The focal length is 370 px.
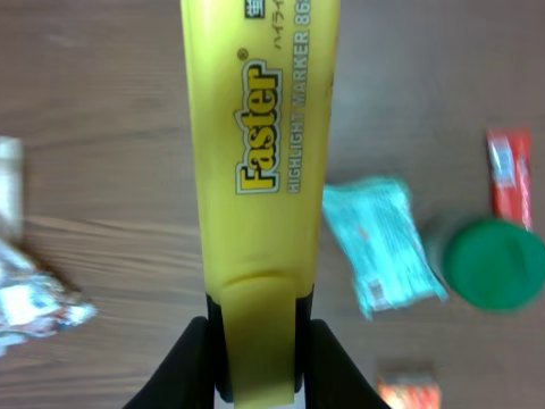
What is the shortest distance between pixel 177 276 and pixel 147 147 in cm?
13.3

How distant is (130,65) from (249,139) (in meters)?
0.335

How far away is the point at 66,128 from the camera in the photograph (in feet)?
1.191

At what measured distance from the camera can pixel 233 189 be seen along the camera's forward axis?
0.229 ft

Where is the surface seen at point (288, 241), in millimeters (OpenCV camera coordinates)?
(3, 8, 75)

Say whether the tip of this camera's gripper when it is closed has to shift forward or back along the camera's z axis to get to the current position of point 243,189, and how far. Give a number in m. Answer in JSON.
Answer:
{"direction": "back", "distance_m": 0.025}

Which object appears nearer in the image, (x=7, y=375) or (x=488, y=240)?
(x=488, y=240)

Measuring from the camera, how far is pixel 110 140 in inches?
14.18

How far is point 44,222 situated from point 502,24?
471mm

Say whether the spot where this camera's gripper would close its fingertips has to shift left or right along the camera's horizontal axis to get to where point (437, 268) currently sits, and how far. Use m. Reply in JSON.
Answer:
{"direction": "right", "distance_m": 0.135}

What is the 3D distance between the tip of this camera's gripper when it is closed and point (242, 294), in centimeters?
2.3

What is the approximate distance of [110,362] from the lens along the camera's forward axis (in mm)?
395

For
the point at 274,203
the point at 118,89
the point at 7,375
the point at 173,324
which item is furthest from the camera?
the point at 7,375

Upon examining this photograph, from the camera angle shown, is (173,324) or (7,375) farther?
(7,375)

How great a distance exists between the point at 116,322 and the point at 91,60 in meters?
0.267

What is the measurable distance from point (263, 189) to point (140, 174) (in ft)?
1.051

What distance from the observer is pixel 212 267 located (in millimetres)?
77

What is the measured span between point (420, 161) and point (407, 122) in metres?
0.038

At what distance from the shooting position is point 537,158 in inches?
12.77

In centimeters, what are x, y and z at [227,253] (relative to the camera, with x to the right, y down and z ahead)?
(-0.9, 1.0, 7.5)

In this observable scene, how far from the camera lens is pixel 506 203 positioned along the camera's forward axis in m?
0.326

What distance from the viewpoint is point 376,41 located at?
1.062 ft

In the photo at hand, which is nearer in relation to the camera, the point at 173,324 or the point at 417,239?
the point at 417,239

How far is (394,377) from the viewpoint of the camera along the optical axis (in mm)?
364

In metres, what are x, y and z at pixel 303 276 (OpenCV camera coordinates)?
(0.007, 0.015, 0.079)

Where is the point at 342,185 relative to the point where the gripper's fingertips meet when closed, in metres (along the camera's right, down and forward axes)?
(0.067, -0.052, 0.249)

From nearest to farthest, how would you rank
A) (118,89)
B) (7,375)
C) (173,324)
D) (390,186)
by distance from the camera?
(390,186), (118,89), (173,324), (7,375)
